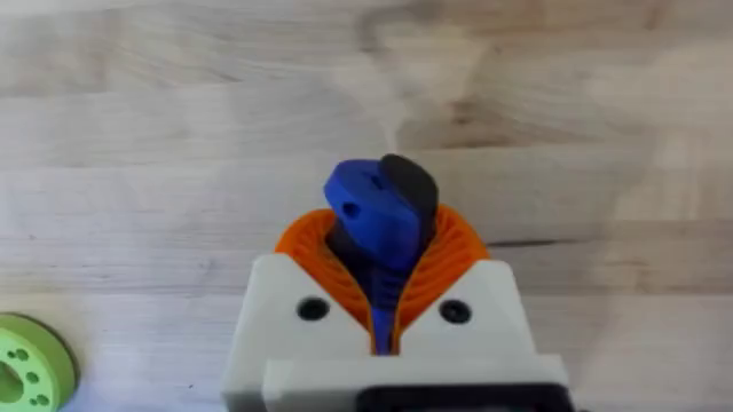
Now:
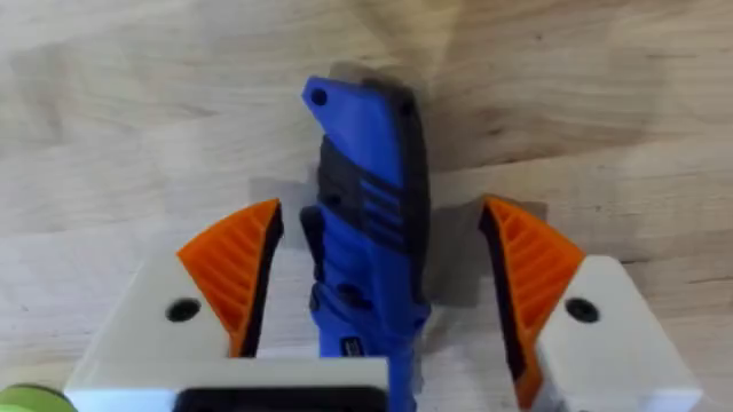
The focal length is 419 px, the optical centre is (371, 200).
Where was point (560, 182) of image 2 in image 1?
[507, 168]
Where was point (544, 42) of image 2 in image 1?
[503, 55]
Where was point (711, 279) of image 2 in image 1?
[620, 262]
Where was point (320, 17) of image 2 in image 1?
[335, 15]
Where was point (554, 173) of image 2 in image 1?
[503, 160]
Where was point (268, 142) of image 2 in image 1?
[278, 109]
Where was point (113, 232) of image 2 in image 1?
[130, 174]
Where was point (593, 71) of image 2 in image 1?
[538, 82]
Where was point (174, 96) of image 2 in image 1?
[207, 63]
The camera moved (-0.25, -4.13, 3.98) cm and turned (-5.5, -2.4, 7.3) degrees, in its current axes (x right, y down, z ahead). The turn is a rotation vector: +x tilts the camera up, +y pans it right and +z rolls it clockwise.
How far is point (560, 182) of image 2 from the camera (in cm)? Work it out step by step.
Same point in image 1: (507, 168)
Lens distortion: small
Corrected for the turn = (507, 168) rotated by (5.5, 2.4, -7.3) degrees = (521, 108)
Shift in y = 108 - 182 = -74 px
Pixels from centre = 108 - 200 = -92 px
Depth = (focal length * move down - pixels from centre * move ahead) / shift = (419 * (-4.13) - (-92) * 3.98) / (-74) = (-1730.47 - (-366.16)) / (-74) = -1364.31 / (-74) = 18.4 cm
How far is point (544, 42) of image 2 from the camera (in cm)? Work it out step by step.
Same point in image 1: (503, 55)
Lens distortion: small
Corrected for the turn = (503, 55) rotated by (5.5, 2.4, -7.3) degrees = (505, -12)
Shift in y = -12 - 42 = -54 px
Pixels from centre = -12 - 200 = -212 px
Depth = (focal length * move down - pixels from centre * move ahead) / shift = (419 * (-4.13) - (-212) * 3.98) / (-54) = (-1730.47 - (-843.76)) / (-54) = -886.71 / (-54) = 16.4 cm
